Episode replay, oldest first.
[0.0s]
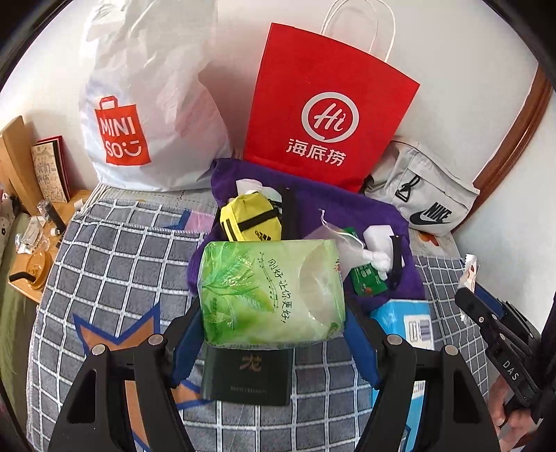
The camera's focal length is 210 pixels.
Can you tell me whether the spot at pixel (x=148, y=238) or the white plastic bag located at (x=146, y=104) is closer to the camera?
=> white plastic bag located at (x=146, y=104)
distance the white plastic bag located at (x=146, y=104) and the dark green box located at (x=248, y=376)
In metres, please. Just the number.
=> 0.285
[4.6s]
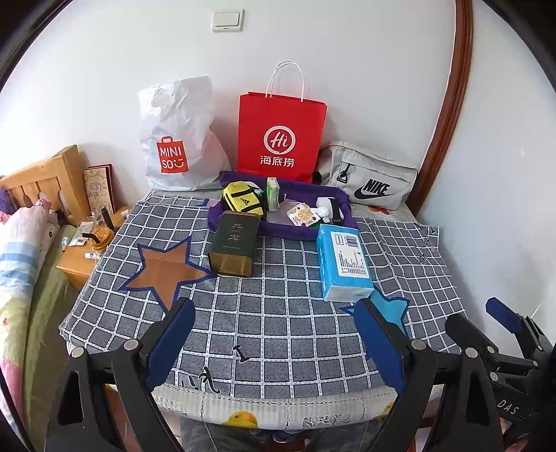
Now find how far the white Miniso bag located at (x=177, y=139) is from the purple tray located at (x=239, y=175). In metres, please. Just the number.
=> 0.220
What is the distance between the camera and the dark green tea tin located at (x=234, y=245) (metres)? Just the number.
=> 0.373
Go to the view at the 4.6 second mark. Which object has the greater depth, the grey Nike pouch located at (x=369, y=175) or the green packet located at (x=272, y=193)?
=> grey Nike pouch
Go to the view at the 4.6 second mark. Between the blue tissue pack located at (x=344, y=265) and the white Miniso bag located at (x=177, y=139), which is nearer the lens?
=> blue tissue pack
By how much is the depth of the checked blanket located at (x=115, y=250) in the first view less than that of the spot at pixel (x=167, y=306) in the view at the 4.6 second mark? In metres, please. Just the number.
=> 0.091
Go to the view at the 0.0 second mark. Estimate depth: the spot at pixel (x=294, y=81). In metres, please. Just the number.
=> 0.225
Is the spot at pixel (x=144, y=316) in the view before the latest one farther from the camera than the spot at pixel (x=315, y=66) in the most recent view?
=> no
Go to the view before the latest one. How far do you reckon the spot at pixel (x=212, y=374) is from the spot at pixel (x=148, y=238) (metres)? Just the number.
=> 0.206
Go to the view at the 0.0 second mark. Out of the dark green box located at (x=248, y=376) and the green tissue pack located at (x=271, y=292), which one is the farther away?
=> dark green box
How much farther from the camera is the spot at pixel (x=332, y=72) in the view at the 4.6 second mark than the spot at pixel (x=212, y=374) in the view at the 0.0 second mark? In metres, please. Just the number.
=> 0.336
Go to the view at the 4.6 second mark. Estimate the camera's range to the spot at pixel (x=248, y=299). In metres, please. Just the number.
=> 0.369
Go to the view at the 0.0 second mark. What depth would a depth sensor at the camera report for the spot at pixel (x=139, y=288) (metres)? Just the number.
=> 0.225
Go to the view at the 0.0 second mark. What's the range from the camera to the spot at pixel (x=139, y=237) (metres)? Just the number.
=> 0.261
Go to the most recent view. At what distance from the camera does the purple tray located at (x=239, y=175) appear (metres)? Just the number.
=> 0.604
